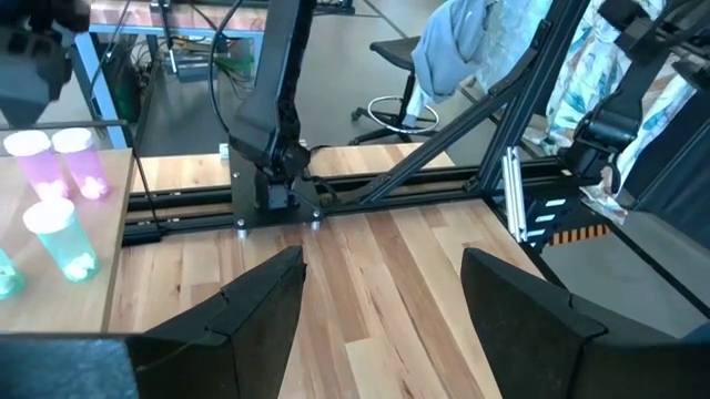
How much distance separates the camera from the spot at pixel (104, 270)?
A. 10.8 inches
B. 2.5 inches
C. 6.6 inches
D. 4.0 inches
A. 10.8 inches
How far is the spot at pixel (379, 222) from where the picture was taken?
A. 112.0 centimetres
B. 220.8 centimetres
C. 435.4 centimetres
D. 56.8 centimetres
D. 56.8 centimetres
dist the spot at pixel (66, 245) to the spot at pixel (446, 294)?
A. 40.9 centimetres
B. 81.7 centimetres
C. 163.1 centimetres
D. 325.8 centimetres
A. 40.9 centimetres
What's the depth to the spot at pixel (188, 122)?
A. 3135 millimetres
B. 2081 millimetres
B. 2081 millimetres
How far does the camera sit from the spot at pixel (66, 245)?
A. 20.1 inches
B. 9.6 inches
B. 9.6 inches
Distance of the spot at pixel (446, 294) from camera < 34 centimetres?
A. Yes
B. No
B. No
